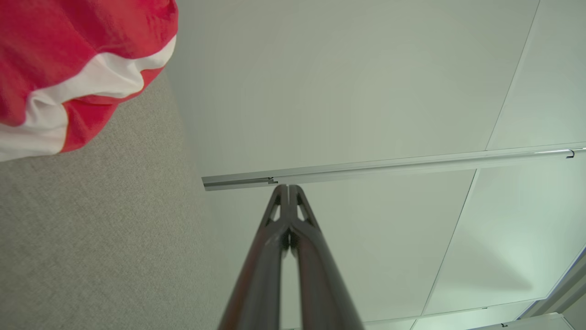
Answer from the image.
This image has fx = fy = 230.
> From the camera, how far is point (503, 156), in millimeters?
Point (503, 156) lies at roughly 650 millimeters from the camera.
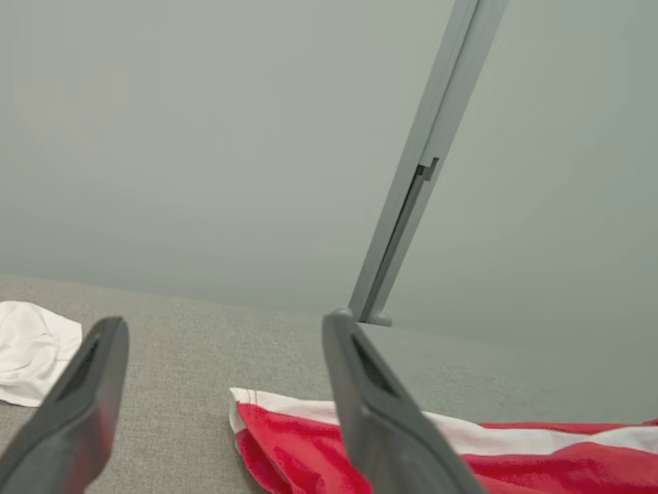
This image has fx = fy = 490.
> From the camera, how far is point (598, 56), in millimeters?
Point (598, 56) lies at roughly 736 millimeters from the camera.
